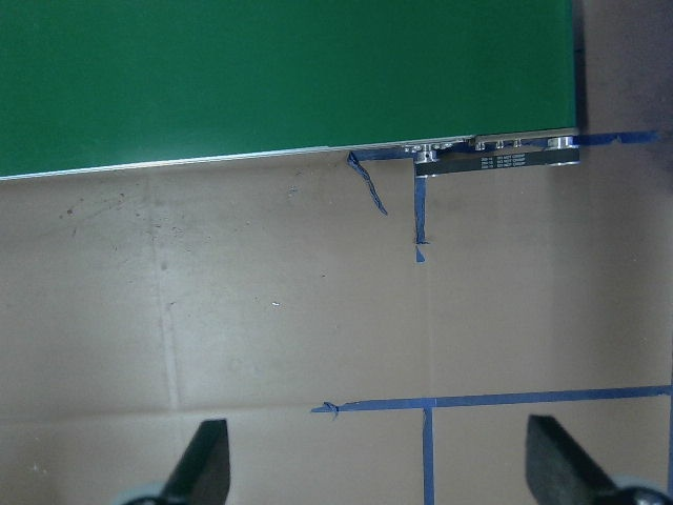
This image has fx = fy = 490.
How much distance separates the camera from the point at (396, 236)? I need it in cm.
That's 45.6 centimeters.

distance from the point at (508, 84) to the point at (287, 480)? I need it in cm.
About 41.4 centimeters, straight-line.

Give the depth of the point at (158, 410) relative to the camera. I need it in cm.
48.3 centimeters.

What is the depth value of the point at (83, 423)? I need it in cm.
The point at (83, 423) sits about 48.7 centimeters away.

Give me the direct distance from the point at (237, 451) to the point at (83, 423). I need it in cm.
About 15.6 centimeters, straight-line.

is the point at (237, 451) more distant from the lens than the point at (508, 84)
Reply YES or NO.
YES.

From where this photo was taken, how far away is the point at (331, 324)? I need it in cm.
Somewhere near 46.8 centimeters.

